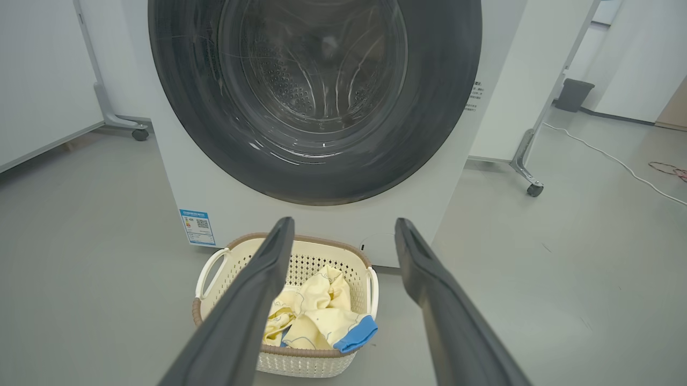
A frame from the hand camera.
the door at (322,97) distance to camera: 484mm
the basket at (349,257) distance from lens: 549mm
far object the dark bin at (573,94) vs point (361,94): The dark bin at (573,94)
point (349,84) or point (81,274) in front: Point (349,84)
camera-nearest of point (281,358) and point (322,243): Point (281,358)
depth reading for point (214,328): 64mm
